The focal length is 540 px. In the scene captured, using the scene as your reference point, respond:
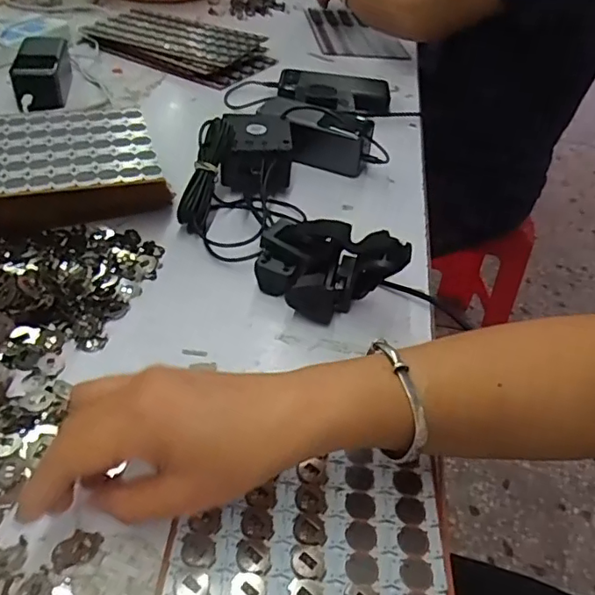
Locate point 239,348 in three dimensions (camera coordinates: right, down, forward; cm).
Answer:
(-4.5, 3.9, 41.3)

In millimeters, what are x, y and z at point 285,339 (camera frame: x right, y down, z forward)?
(-9, 33, 422)

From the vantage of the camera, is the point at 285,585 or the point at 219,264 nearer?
the point at 285,585

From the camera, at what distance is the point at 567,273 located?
1796 millimetres

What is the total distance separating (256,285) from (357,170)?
224 millimetres

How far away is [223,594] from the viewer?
280 millimetres

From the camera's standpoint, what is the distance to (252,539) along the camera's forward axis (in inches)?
11.91

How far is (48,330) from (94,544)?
167mm

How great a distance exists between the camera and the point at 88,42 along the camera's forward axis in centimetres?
85.5

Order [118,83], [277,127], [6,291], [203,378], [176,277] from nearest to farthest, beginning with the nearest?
[203,378]
[6,291]
[176,277]
[277,127]
[118,83]

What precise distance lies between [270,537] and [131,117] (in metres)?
0.44

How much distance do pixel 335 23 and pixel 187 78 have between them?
429mm

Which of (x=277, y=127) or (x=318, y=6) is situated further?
(x=318, y=6)

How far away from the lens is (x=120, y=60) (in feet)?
2.69

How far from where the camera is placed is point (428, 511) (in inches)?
12.84

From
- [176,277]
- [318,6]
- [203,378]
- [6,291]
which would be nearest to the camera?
[203,378]

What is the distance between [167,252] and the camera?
1.613ft

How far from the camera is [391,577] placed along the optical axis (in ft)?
0.97

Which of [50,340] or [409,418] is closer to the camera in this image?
[409,418]

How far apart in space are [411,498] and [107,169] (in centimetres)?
36.3

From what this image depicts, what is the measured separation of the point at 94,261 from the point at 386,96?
0.50 m

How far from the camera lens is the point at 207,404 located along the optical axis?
10.16 inches

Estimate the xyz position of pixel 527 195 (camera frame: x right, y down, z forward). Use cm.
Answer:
(45.4, -20.2, 106.6)
